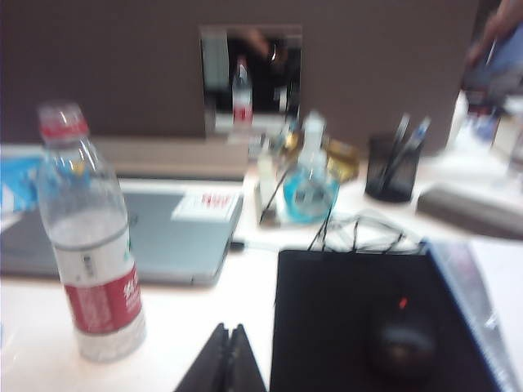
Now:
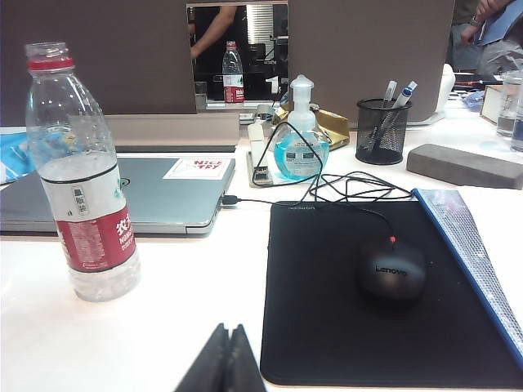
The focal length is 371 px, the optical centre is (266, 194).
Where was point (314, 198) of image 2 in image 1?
[322, 246]
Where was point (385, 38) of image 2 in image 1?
[398, 75]
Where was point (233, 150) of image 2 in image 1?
[241, 179]
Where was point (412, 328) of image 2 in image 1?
out of view
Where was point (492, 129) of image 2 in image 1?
[504, 165]
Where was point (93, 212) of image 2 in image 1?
[101, 278]
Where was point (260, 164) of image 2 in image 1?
[269, 207]
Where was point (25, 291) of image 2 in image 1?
[29, 346]
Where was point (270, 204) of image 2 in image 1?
[277, 253]
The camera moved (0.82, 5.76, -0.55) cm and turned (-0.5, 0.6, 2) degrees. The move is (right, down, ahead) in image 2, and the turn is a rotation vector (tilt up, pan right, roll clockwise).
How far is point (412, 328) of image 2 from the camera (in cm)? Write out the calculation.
In image 1: out of view, so can't triangulate
Estimated depth ≈ 31.0 cm
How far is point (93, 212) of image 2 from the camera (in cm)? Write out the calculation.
In image 1: (101, 278)
Lens distortion: small
With the camera's turn undone = (101, 278) rotated by (0.5, -0.6, -2) degrees = (100, 281)
Shift in y = 281 − 212 = 69 px
Pixels from centre = 281 − 194 = 87 px
Depth = (focal length × move down − pixels from centre × move ahead) ÷ shift = (371 × 5.76 − 87 × (-0.55)) ÷ 69 = (2136.96 − (-47.85)) ÷ 69 = 2184.81 ÷ 69 = 31.7 cm
